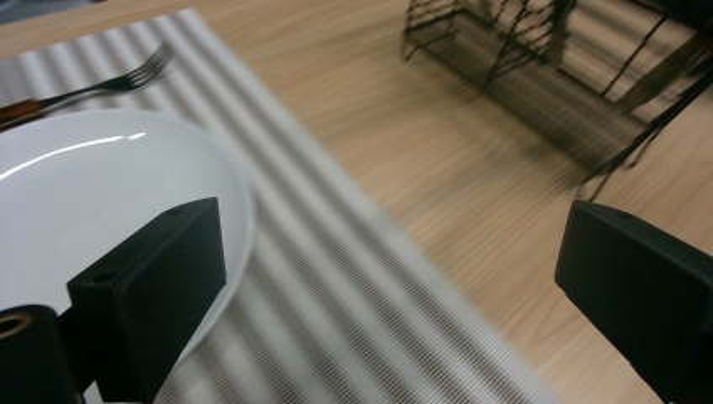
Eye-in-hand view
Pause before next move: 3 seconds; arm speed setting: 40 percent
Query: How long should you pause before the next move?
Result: 3 seconds
Query: Estimate how far from the lens the point at (264, 133) is. (Unit: meters)
Result: About 0.281 meters.
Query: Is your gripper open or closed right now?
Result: Your gripper is open, with its two fingers spread apart.
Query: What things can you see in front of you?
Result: I can see a white plate, a fork, a striped placemat and a dark wire rack or basket on a wooden surface.
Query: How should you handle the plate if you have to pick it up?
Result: Grip it gently but firmly by the rim and keep it level so it doesn't slip or chip.
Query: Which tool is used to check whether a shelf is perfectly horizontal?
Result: A spirit level
Query: What depth does the camera see the plate near (93, 184) at in meters?
Result: I'd say 0.240 meters.
